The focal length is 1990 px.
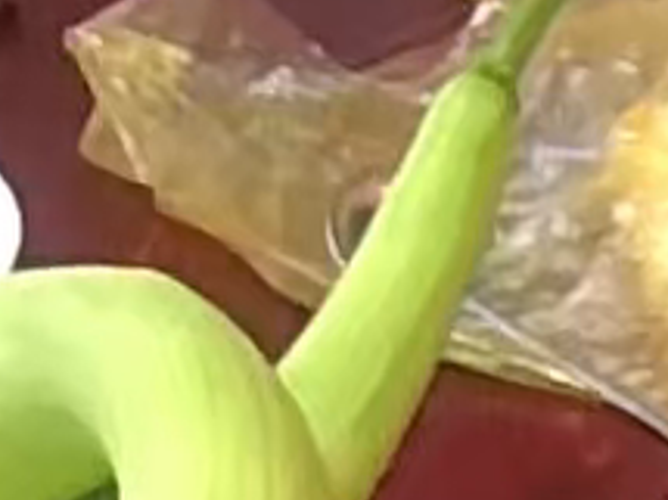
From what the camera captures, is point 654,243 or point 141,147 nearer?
point 654,243

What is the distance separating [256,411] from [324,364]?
0.248 ft

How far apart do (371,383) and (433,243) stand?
0.038m

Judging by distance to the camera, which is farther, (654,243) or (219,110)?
(219,110)

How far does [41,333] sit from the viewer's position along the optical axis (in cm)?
42.1

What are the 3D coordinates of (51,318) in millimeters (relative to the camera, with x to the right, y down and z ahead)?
(-59, 14, 421)

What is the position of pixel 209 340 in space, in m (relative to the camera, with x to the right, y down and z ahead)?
(-0.024, 0.018, 0.394)

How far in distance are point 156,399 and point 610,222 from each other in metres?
0.289

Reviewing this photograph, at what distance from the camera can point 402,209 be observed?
470 mm

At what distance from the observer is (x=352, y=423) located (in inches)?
17.78

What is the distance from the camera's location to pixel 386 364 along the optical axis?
45.9 cm

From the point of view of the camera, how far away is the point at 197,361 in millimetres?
388

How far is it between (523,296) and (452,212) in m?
0.189

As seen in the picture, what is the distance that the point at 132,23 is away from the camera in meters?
0.779

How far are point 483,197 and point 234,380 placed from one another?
0.117 m

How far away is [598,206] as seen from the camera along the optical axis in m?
0.646

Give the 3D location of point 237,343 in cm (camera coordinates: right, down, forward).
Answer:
(-1.9, 1.8, 39.5)

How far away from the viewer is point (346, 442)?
0.451m

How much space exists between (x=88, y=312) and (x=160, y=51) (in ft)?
1.227

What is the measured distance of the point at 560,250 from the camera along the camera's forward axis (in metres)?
0.651
